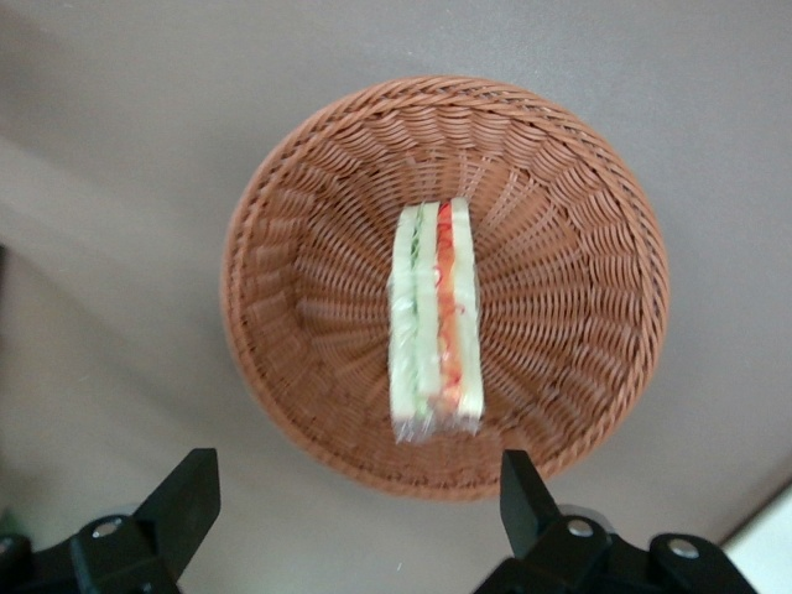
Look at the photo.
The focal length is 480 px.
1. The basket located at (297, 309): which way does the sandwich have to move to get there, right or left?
Left
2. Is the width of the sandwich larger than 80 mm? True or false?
False
